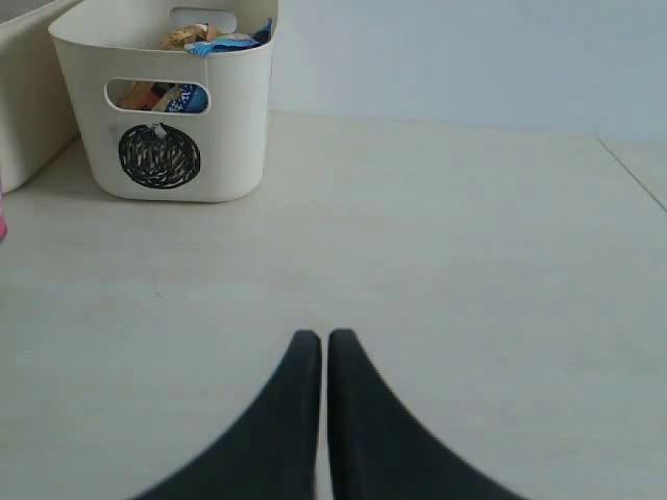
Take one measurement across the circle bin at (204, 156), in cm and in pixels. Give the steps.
Real size ~ 15.6 cm
Edges: (72, 101), (268, 101)
Size in the image = 268 - 72 = 196 px
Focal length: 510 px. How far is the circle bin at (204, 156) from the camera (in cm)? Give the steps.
Distance from the camera = focal length * real size / size in the image = 510 * 15.6 / 196 = 40.6 cm
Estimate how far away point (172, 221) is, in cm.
45.2
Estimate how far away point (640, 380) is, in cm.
34.8
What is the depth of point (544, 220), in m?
0.498
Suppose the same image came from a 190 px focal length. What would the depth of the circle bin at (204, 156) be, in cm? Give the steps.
Distance from the camera = focal length * real size / size in the image = 190 * 15.6 / 196 = 15.1 cm
